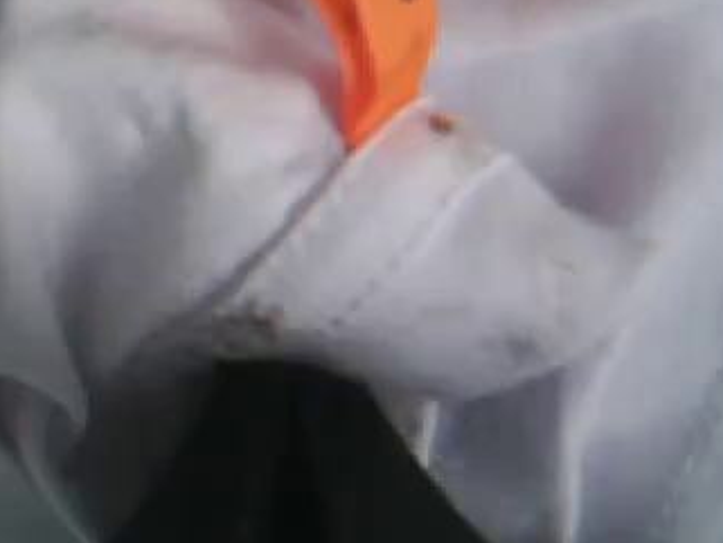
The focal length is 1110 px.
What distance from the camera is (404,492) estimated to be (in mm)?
90

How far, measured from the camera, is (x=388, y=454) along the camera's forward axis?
3.77 inches

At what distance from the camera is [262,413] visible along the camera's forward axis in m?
0.102

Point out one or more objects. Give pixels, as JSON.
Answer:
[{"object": "T-shirt", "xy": [420, 237]}]

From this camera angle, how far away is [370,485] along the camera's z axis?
91mm

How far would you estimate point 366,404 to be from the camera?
105mm

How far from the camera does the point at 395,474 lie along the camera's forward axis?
0.304 ft

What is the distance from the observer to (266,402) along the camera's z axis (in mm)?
104
